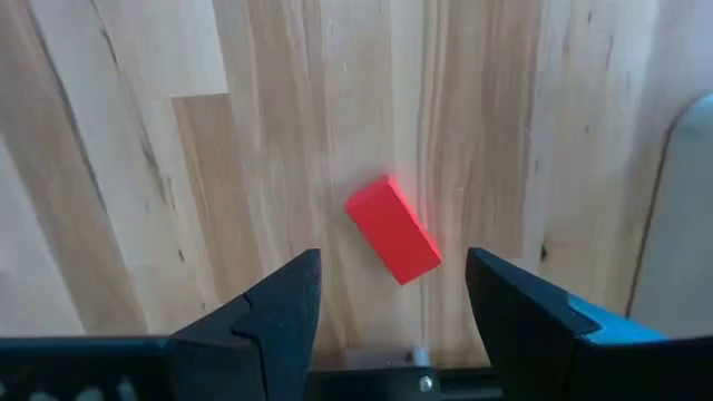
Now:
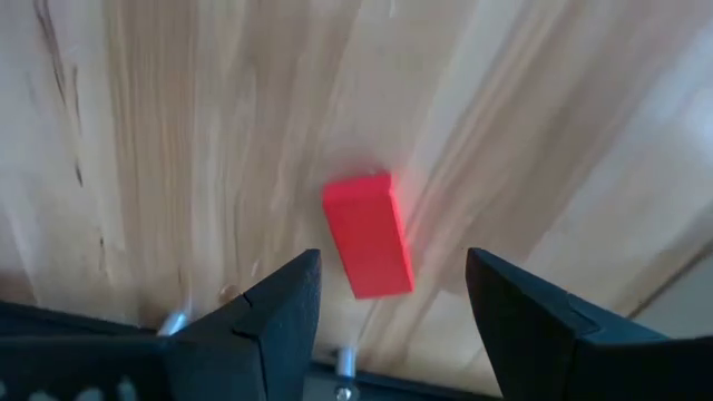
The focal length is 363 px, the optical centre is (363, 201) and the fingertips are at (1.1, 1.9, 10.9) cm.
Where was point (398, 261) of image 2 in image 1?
[424, 246]
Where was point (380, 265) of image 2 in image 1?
[410, 253]
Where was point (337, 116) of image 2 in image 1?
[336, 151]
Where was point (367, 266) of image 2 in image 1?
[400, 257]
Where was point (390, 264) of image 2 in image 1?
[419, 250]
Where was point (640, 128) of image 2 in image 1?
[548, 70]
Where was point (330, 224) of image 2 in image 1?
[360, 229]
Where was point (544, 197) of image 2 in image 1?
[507, 153]
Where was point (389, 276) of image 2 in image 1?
[421, 260]
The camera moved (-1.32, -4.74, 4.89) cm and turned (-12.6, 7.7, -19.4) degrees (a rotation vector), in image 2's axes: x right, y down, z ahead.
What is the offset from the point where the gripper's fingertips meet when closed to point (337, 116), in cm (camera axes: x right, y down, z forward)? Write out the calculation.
In image 1: (336, 151)
Lens distortion: small
Without the rotation = (336, 151) rotated by (12.6, -7.7, 19.4) degrees = (318, 50)
Shift in y = 50 - 116 = -66 px
Pixels from centre = 50 - 201 = -151 px
Depth = (focal length * move down - pixels from centre * move ahead) / shift = (363 * (-4.74) - (-151) * 4.89) / (-66) = (-1720.62 - (-738.39)) / (-66) = -982.23 / (-66) = 14.9 cm
Right of the camera = (x - centre x) * depth / focal length = (337 - 363) * 14.9 / 363 = -1.1 cm
Down from the camera = (y - centre y) * depth / focal length = (116 - 201) * 14.9 / 363 = -3.5 cm
From the fingertips = (right, down, depth) - fingertips = (-1.1, -3.5, 14.9) - (1.1, 1.9, 10.9) = (-2.2, -5.4, 4.0) cm
Is that point where the fingertips would close? no
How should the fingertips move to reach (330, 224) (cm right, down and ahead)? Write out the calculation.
In image 1: (360, 229)
Lens distortion: small
Without the rotation = (360, 229) rotated by (12.6, -7.7, 19.4) degrees = (316, 139)
Shift in y = 139 - 224 = -85 px
Pixels from centre = 139 - 201 = -62 px
Depth = (focal length * move down - pixels from centre * move ahead) / shift = (363 * (-4.74) - (-62) * 4.89) / (-85) = (-1720.62 - (-303.18)) / (-85) = -1417.44 / (-85) = 16.7 cm
Right of the camera = (x - centre x) * depth / focal length = (330 - 363) * 16.7 / 363 = -1.5 cm
Down from the camera = (y - centre y) * depth / focal length = (224 - 201) * 16.7 / 363 = 1.1 cm
From the fingertips = (right, down, depth) - fingertips = (-1.5, 1.1, 16.7) - (1.1, 1.9, 10.9) = (-2.6, -0.8, 5.8) cm
Is that point where the fingertips would close? no
